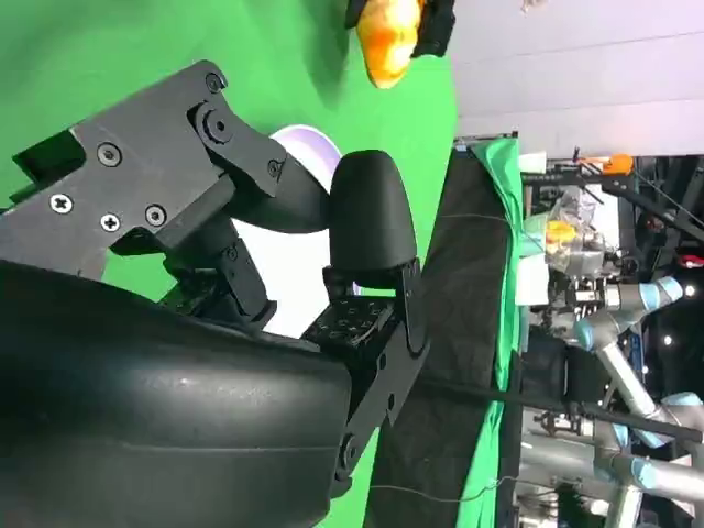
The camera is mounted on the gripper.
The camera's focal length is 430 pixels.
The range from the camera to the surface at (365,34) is 390 millimeters.
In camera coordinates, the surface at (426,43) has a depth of 420 millimeters.
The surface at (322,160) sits 390 millimeters from the camera.
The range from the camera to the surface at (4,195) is 193 millimeters.
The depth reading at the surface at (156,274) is 268 millimeters.
